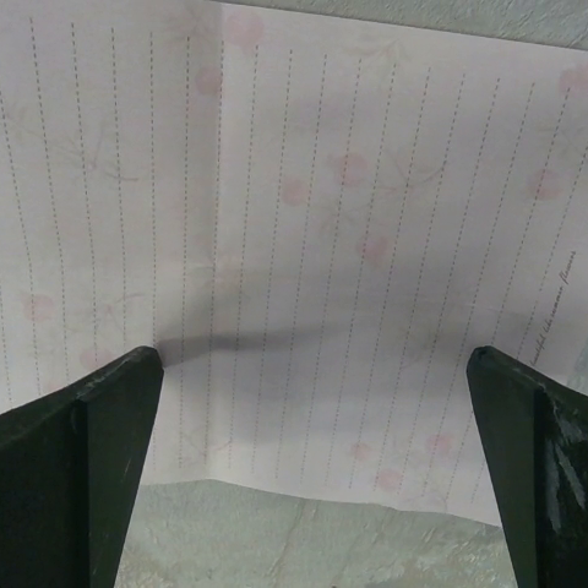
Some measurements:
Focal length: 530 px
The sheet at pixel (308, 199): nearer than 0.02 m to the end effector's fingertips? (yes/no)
no
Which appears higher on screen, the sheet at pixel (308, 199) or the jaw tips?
the sheet at pixel (308, 199)
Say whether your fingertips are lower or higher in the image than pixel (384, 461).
higher
